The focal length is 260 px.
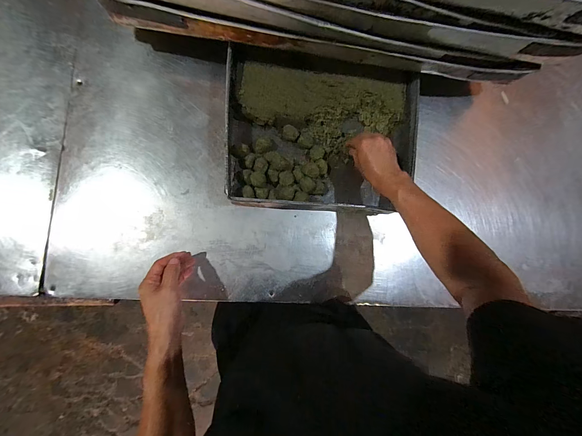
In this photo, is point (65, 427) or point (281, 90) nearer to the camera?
point (281, 90)

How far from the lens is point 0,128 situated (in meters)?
0.47

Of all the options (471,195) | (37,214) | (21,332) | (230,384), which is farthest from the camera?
(21,332)

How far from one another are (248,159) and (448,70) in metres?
0.42

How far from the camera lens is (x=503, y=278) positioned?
32.1cm

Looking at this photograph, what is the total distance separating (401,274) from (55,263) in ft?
2.19

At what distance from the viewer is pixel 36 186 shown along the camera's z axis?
1.556 feet

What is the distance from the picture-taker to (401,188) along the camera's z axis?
1.424 ft

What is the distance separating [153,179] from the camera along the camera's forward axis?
0.50 metres

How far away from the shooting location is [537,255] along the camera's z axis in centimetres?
59.9

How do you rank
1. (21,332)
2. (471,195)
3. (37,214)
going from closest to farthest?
(37,214), (471,195), (21,332)

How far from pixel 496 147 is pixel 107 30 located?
0.87 meters

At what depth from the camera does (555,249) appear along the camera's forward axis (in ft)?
1.97

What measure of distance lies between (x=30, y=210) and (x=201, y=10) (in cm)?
45.4

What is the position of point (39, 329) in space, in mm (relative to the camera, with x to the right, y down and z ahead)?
(-1226, 543, 1282)

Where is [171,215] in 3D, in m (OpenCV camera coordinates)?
(-0.229, -0.004, 0.503)

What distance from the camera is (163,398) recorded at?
37.2cm

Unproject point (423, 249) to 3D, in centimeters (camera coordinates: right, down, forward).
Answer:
(20.2, 4.8, 40.2)

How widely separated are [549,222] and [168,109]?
862 mm

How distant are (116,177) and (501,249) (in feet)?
2.69

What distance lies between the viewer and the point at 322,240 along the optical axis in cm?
53.6

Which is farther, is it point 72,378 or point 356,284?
point 72,378

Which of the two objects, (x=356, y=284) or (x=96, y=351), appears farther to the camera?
(x=96, y=351)
